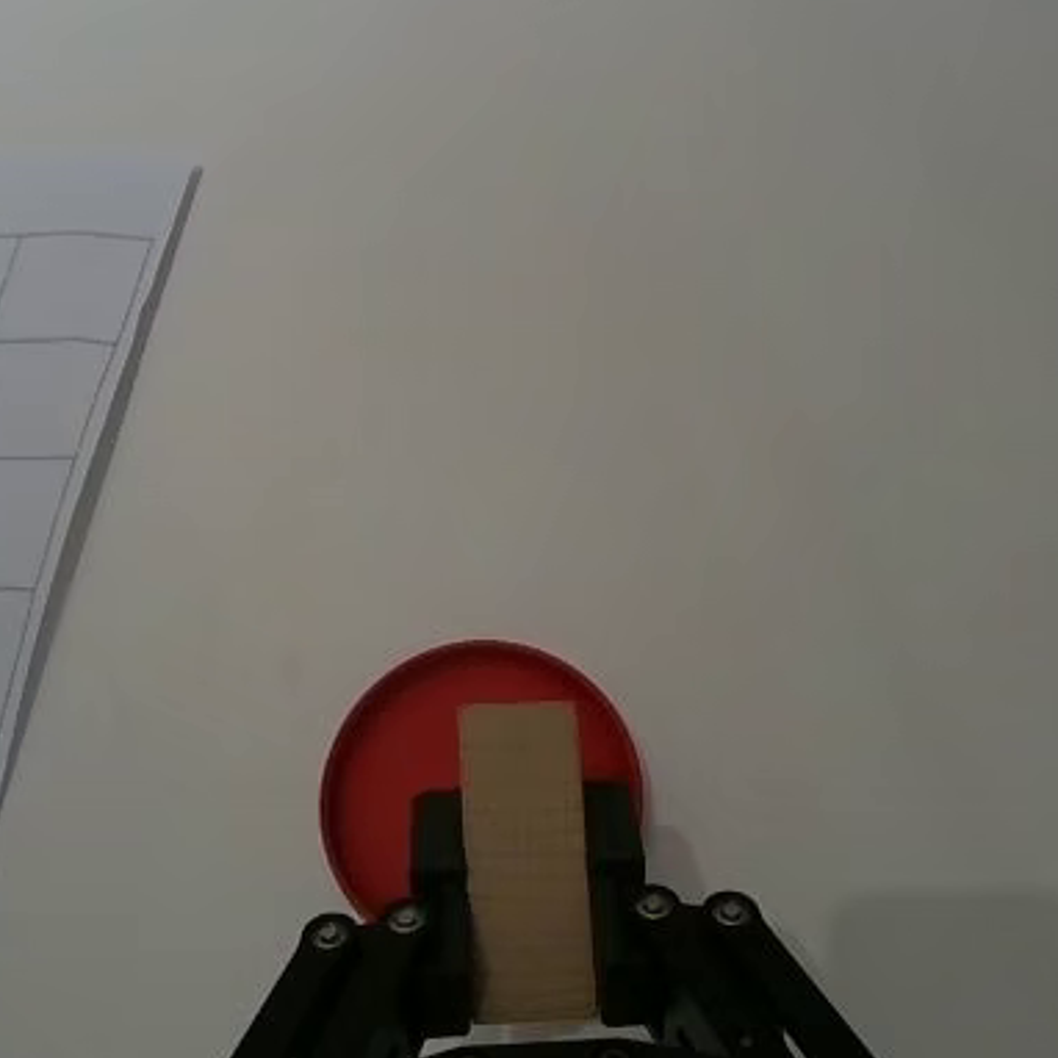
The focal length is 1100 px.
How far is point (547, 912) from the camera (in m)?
0.16
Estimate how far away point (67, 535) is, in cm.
26.3
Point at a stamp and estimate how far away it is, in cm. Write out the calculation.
Position in the image: (524, 859)
Opposite edges: (516, 704), (536, 1022)
Span in pixels = sqrt((536 - 516)^2 + (1022 - 704)^2) = 319 px
True span: about 4.6 cm
Distance = focal length * true span / span in pixels = 1100 * 4.6 / 319 = 15.9 cm
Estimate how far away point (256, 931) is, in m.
0.22
